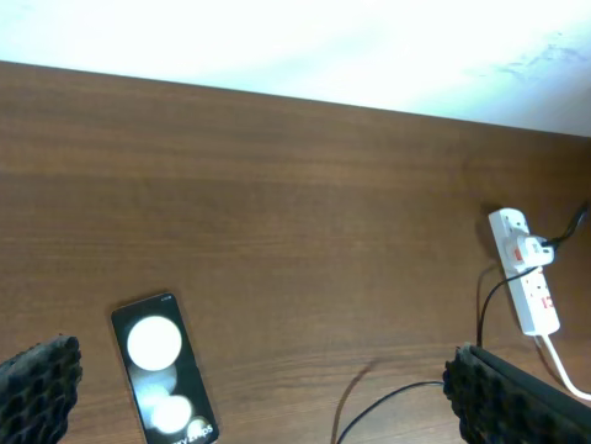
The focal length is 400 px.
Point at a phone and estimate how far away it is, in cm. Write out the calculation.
Pixel: (158, 358)
Edge pixels: (131, 386), (196, 365)
Span in pixels = √((196 − 131)² + (386 − 365)²) = 68 px
True span ≈ 7.0 cm
Distance from the camera = focal length × true span / span in pixels = 400 × 7.0 / 68 = 41.2 cm
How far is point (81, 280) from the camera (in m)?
0.433
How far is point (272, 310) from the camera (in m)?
0.498
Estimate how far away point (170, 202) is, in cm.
50.0
